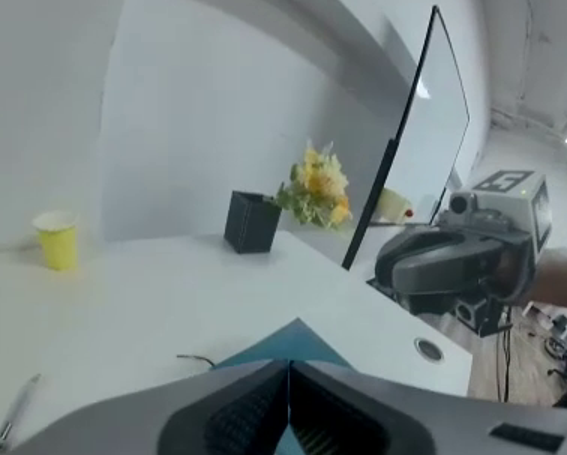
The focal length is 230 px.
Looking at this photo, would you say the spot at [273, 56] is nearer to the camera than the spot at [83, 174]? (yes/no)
No
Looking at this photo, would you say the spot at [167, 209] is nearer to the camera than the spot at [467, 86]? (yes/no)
Yes
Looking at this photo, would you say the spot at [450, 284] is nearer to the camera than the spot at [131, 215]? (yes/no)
Yes
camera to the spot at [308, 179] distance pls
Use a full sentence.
In this image, the depth of the spot at [308, 179] is roughly 439mm.
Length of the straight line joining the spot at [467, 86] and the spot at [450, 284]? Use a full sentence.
The segment joining the spot at [467, 86] and the spot at [450, 284] has a length of 2563mm.
